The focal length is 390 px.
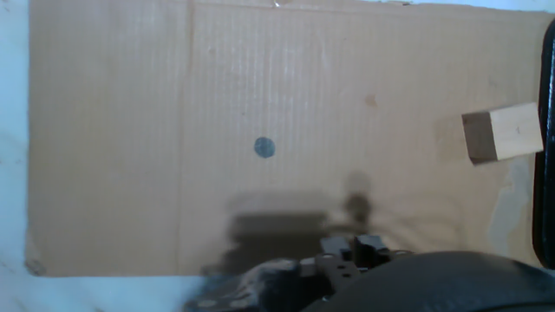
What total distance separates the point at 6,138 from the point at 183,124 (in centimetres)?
17.0

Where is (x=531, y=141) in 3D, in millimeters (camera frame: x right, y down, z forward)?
(243, -17, 387)

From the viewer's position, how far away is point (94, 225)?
1.278 ft

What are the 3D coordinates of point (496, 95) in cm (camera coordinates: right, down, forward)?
(23.4, -6.9, 43.4)

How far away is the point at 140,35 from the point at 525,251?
47.5 centimetres

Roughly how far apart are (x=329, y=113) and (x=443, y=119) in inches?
4.94

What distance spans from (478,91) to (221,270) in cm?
33.6

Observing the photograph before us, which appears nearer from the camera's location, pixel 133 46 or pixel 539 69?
pixel 133 46

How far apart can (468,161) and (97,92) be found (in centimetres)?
39.4

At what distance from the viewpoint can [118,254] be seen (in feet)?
1.288

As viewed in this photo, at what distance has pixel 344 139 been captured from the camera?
0.417 metres

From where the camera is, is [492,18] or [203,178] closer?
[203,178]

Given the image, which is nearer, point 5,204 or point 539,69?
point 5,204

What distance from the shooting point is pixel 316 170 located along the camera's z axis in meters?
0.415

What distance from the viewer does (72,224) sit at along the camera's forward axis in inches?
15.24

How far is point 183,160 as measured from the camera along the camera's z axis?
0.399m

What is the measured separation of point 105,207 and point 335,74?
27.0 centimetres

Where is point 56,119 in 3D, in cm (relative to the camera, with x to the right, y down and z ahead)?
(-22.0, -3.8, 38.3)

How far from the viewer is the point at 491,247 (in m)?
0.437

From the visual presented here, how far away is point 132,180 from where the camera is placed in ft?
1.289

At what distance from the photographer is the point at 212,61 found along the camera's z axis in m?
0.400
